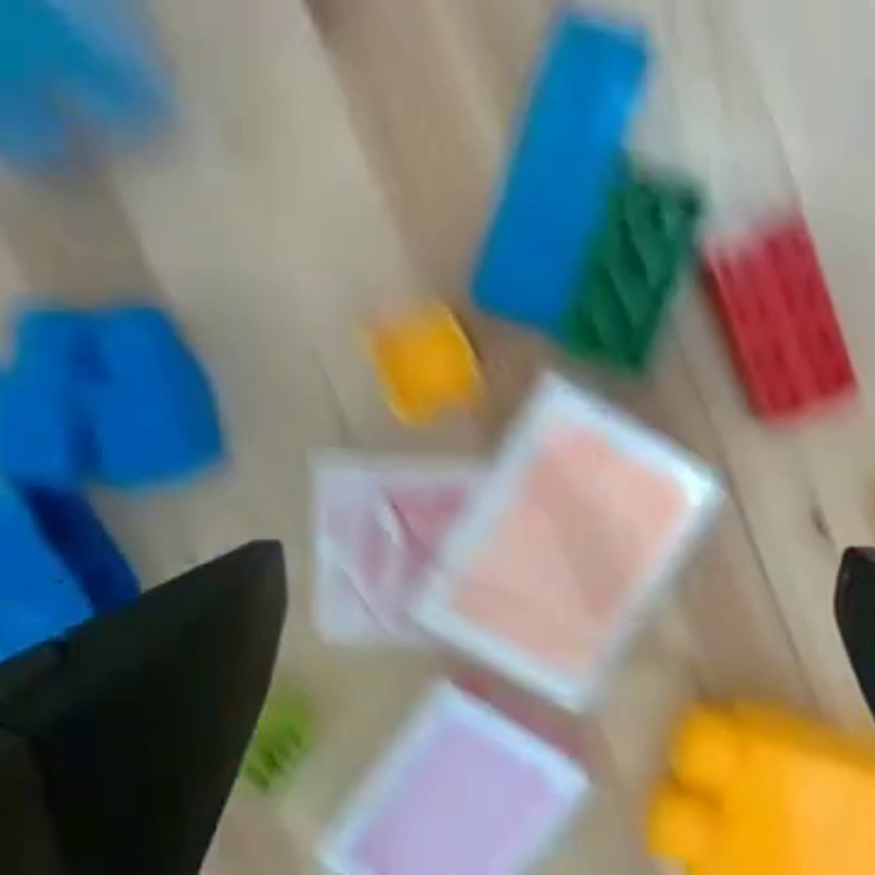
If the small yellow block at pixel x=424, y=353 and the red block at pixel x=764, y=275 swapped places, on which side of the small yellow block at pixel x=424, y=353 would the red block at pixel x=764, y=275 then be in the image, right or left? Left
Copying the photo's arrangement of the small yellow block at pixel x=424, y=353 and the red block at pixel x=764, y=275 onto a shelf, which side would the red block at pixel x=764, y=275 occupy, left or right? Right
